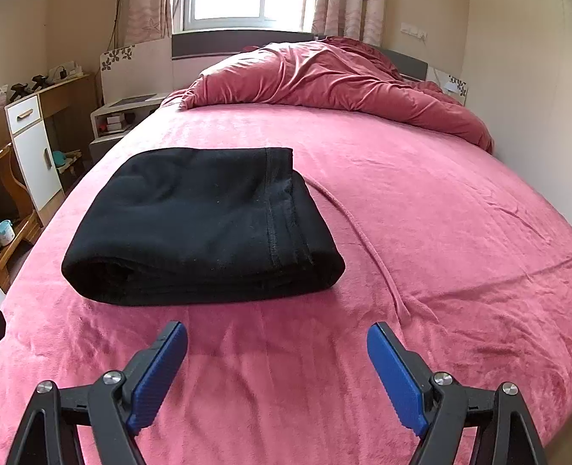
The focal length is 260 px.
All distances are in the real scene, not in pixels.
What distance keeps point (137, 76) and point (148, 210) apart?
1.725 m

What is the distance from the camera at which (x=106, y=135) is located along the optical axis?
1319mm

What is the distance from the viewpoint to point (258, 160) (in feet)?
1.065

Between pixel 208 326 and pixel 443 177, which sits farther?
pixel 443 177

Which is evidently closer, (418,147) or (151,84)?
(418,147)

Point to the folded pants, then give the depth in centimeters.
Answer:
[202, 226], 24.8 centimeters

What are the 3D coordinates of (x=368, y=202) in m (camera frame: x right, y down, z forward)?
(0.137, -0.050, 0.419)

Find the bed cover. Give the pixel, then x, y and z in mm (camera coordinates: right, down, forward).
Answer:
[428,217], at (248, -29, 409)

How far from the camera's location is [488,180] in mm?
646

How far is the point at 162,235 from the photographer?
223 millimetres

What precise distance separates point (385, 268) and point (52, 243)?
0.500m

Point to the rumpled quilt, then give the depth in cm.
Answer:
(322,76), 96.1 cm

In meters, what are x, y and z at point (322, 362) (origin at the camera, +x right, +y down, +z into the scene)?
(0.034, 0.118, 0.216)

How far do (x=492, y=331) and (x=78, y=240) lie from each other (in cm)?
48.1

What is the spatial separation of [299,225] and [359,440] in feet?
0.671

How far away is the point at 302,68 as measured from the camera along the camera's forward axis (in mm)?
955

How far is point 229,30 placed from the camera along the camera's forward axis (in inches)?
50.27

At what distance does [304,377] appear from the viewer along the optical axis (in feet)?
0.671

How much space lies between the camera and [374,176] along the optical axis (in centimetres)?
50.9

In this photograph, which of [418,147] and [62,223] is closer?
[62,223]
